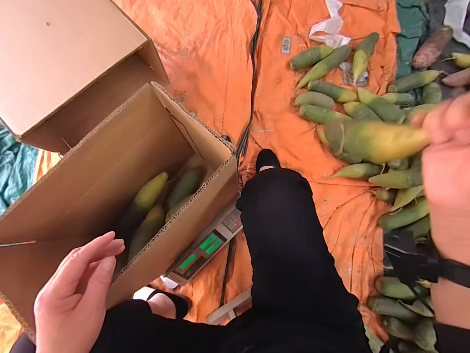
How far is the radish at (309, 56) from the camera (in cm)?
85.3
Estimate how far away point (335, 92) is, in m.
0.80
